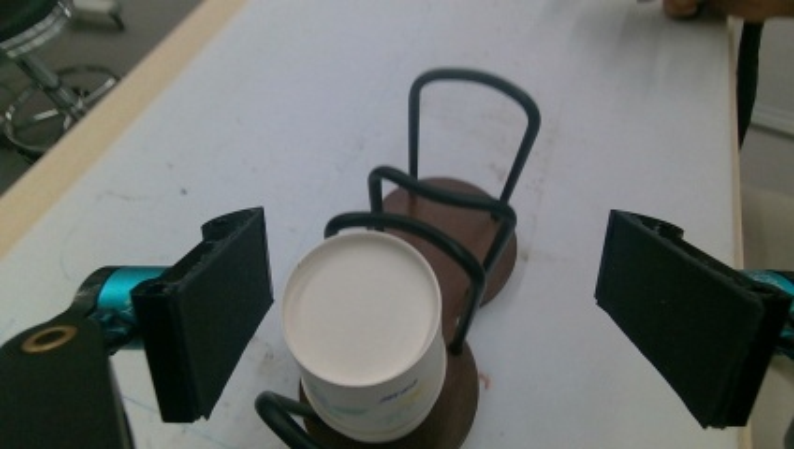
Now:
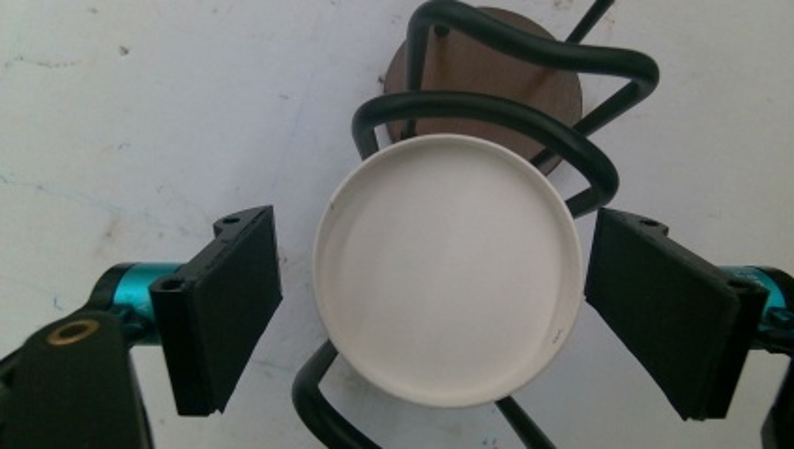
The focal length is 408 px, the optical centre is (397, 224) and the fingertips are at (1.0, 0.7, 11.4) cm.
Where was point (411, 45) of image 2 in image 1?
[372, 192]
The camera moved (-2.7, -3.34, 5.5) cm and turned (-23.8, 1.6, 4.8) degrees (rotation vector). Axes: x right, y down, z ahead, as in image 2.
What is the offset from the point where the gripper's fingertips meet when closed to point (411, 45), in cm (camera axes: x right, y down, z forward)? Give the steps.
In image 1: (372, 192)
Lens distortion: small
With the camera's turn undone = (372, 192) rotated by (23.8, -1.6, -4.8) degrees = (346, 8)
Disparity in x = 346 - 411 = -65 px
Pixels from centre = 346 - 397 = -51 px
Depth = (focal length * move right - pixels from centre * move ahead) / disparity = (408 * (-2.7) - (-51) * 5.5) / (-65) = (-1101.6 - (-280.5)) / (-65) = -821.1 / (-65) = 12.6 cm
Right of the camera = (x - centre x) * depth / focal length = (411 - 397) * 12.6 / 408 = 0.4 cm
Down from the camera = (y - centre y) * depth / focal length = (45 - 224) * 12.6 / 408 = -5.5 cm
From the fingertips = (right, down, depth) - fingertips = (0.4, -5.5, 12.6) - (1.0, 0.7, 11.4) = (-0.6, -6.2, 1.2) cm
Between the fingers? no
